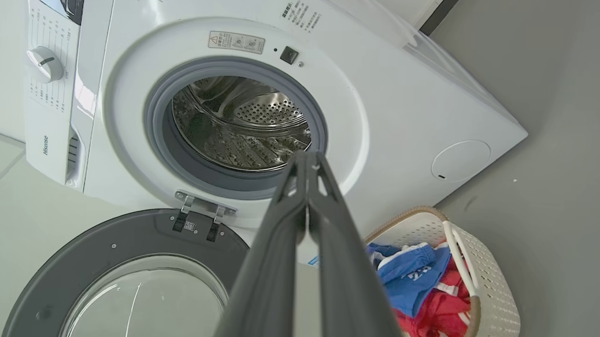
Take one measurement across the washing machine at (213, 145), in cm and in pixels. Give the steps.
Real size: about 94.9 cm
Opposite edges: (26, 145), (514, 145)
Size in pixels = 514 - 26 = 488 px
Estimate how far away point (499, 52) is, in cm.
69.3
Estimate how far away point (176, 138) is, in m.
0.603
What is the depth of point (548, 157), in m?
0.502
